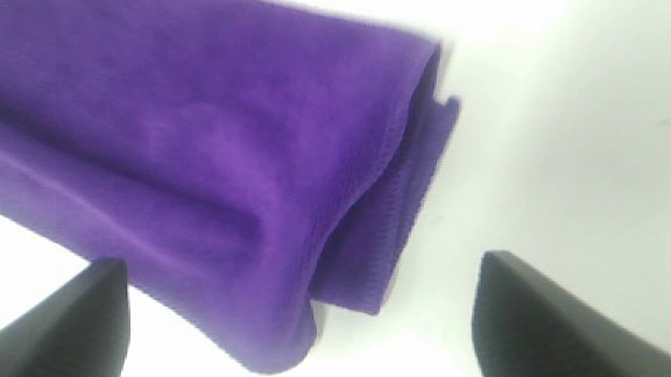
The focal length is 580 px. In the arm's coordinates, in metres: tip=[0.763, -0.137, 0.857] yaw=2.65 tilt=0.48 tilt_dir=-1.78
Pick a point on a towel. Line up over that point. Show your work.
Towel: pixel (242, 146)
Going straight down, the gripper lands at: (330, 253)
Offset right in the image ≈ -0.033 m
Offset up in the image ≈ 0.040 m
Image right, in the arm's axes = (cos(yaw), sin(yaw)) = (cos(2.65), sin(2.65)) = (-0.882, 0.472)
Image up, in the arm's axes = (-sin(yaw), cos(yaw)) = (-0.472, -0.882)
Move = offset right * image right + offset up * image up = -0.033 * (-0.882, 0.472) + 0.040 * (-0.472, -0.882) = (0.010, -0.051) m
Target = tip + move = (0.763, -0.137) + (0.010, -0.051) = (0.773, -0.188) m
Distance to move = sqrt(0.010^2 + (-0.051)^2) = 0.052 m
Lined up before moving (within 0.02 m)? 0.052 >= 0.02, so no
